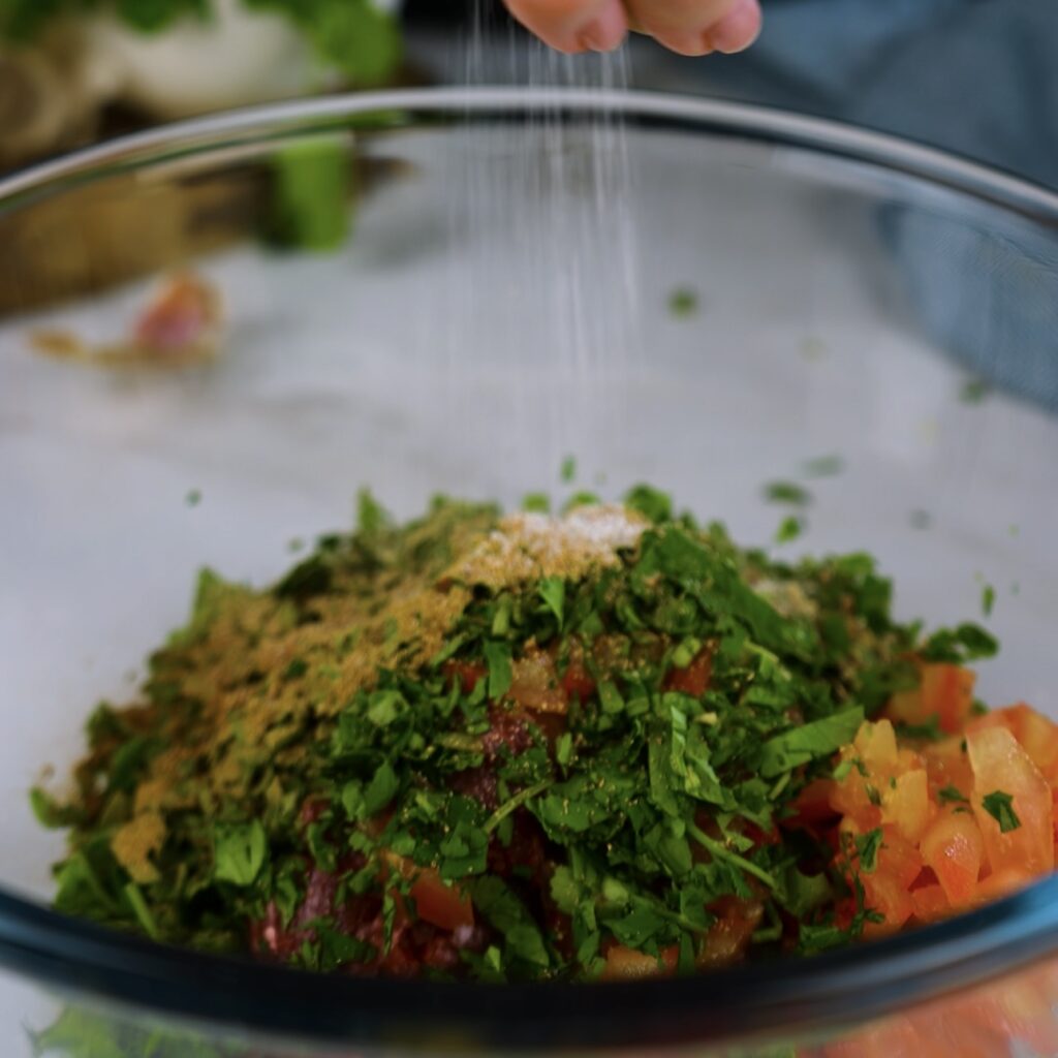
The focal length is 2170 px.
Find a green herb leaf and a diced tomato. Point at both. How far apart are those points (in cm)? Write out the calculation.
Green herb leaf: pixel (809, 742), depth ≈ 34.8 cm
Diced tomato: pixel (955, 856), depth ≈ 32.8 cm
Gap in the image plane ≈ 2.5 cm
Depth gap = 34.8 - 32.8 = 2.0 cm
Straight-line distance = √(gap in the image plane² + depth gap²) = √(2.5² + 2.0²) = 3.2 cm
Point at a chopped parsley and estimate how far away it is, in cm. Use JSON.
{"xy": [498, 750], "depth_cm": 34.8}
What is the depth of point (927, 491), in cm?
44.3
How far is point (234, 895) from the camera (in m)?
0.355
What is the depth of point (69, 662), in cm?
40.7
